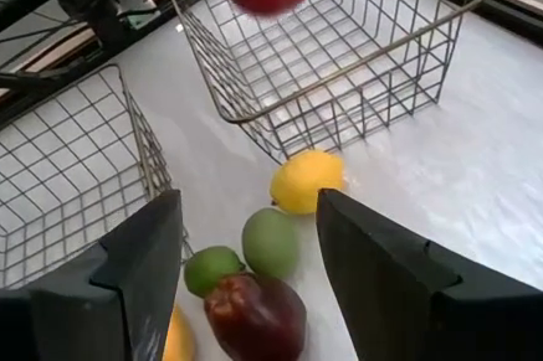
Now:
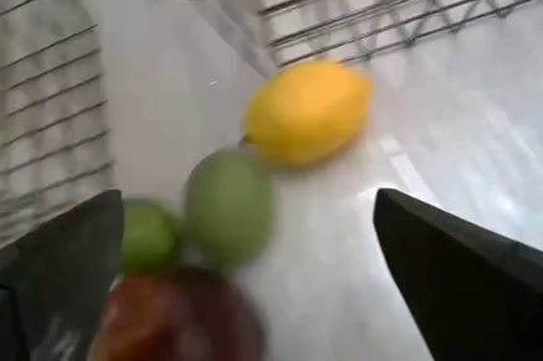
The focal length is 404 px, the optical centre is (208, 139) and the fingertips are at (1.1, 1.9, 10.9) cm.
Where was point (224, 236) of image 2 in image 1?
[270, 257]
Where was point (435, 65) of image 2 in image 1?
[380, 146]
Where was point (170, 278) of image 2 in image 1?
[245, 277]
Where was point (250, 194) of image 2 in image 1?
[282, 232]
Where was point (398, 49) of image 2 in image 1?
[357, 139]
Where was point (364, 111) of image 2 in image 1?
[342, 177]
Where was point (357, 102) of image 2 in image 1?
[335, 170]
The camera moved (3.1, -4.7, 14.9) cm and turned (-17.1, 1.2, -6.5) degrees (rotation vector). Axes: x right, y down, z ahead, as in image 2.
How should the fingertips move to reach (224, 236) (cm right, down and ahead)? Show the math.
Same point in image 1: (270, 257)
Lens distortion: small
Corrected for the turn = (270, 257) rotated by (17.1, -1.2, 6.5) degrees = (252, 139)
Disparity in y = 139 - 236 = -97 px
Pixels from centre = 139 - 139 = 0 px
Depth = (focal length × move down - pixels from centre × move ahead) / disparity = (404 × (-4.7) - 0 × 14.9) / (-97) = (-1898.8 - 0) / (-97) = -1898.8 / (-97) = 19.6 cm
Right of the camera = (x - centre x) × depth / focal length = (224 - 208) × 19.6 / 404 = 0.8 cm
Down from the camera = (y - centre y) × depth / focal length = (236 - 139) × 19.6 / 404 = 4.7 cm
From the fingertips = (right, down, depth) - fingertips = (0.8, 4.7, 19.6) - (1.1, 1.9, 10.9) = (-0.3, 2.8, 8.7) cm
Between the fingers? no
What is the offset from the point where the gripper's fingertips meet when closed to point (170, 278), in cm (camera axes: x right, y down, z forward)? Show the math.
Same point in image 1: (245, 277)
Lens distortion: small
Corrected for the turn = (245, 277) rotated by (17.1, -1.2, 6.5) degrees = (226, 154)
Disparity in y = 154 - 278 = -124 px
Pixels from centre = 154 - 139 = 15 px
Depth = (focal length × move down - pixels from centre × move ahead) / disparity = (404 × (-4.7) - 15 × 14.9) / (-124) = (-1898.8 - 223.5) / (-124) = -2122.3 / (-124) = 17.1 cm
Right of the camera = (x - centre x) × depth / focal length = (170 - 208) × 17.1 / 404 = -1.6 cm
Down from the camera = (y - centre y) × depth / focal length = (278 - 139) × 17.1 / 404 = 5.9 cm
From the fingertips = (right, down, depth) - fingertips = (-1.6, 5.9, 17.1) - (1.1, 1.9, 10.9) = (-2.7, 4.0, 6.2) cm
Between the fingers? no
